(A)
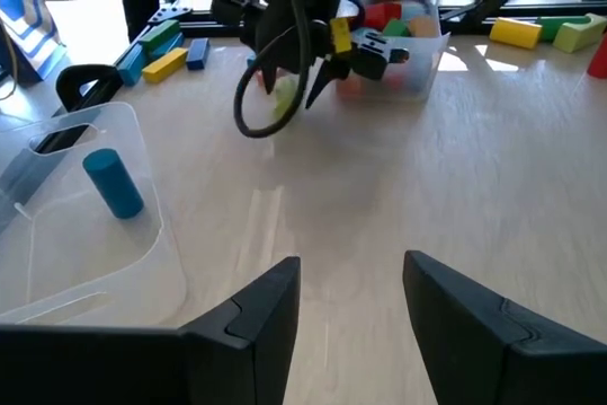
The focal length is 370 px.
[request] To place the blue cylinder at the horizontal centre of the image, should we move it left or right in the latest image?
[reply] right
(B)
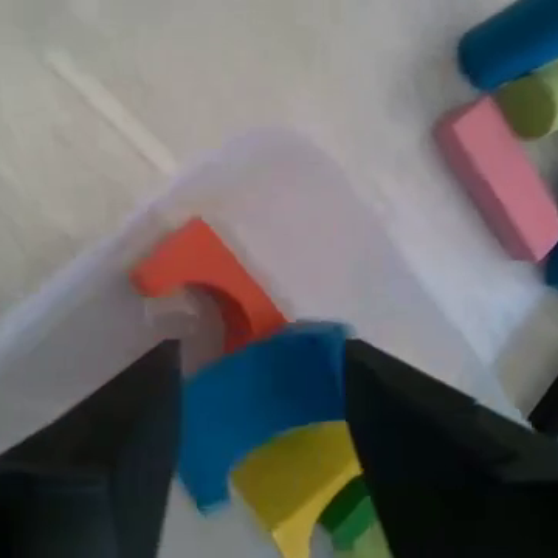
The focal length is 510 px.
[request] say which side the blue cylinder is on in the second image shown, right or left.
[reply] right
